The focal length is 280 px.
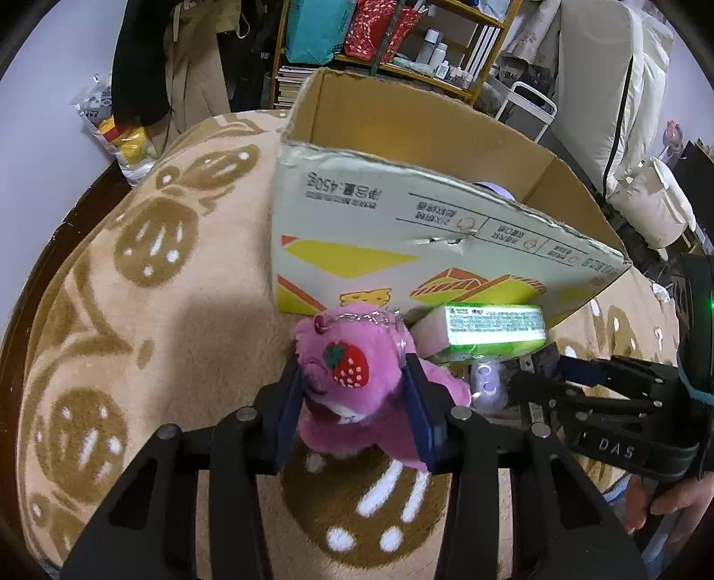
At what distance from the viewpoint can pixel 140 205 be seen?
7.97 inches

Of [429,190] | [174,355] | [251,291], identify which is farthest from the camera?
[251,291]

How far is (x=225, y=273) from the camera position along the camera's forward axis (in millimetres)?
185

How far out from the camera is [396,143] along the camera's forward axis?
0.687ft

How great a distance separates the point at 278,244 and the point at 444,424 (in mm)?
93

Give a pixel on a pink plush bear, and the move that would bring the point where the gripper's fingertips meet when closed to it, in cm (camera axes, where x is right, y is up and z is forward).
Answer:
(357, 383), offset (0.2, -0.1, -2.9)

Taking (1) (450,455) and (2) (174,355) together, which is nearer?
(1) (450,455)

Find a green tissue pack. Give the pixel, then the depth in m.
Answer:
(482, 330), 0.127 m

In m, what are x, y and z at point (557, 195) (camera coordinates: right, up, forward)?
(0.203, 0.095, 0.206)

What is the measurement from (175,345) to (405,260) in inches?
5.96

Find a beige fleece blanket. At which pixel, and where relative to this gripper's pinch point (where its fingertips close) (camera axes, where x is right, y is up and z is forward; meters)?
(133,321), offset (-0.160, 0.012, 0.022)

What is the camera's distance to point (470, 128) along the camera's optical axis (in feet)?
0.630

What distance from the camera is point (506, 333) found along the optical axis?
128 millimetres

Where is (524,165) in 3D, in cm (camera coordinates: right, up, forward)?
(17.2, 12.6, 21.6)

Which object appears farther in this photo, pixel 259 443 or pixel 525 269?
pixel 525 269

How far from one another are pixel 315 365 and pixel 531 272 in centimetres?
12.3

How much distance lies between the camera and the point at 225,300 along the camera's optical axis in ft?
0.570

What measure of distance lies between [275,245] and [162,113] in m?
0.875

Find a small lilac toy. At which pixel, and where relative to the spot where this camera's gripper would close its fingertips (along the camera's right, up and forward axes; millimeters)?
(488, 386), offset (95, -32, 37)

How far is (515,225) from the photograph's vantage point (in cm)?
9.9

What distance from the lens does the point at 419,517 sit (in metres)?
0.125
